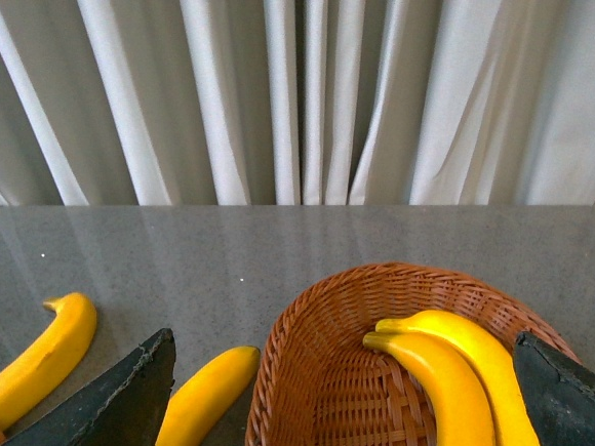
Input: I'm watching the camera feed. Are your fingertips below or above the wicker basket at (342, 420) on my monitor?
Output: above
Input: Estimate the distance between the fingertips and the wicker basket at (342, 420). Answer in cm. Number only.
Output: 25.1
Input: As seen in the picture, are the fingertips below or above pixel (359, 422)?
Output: above
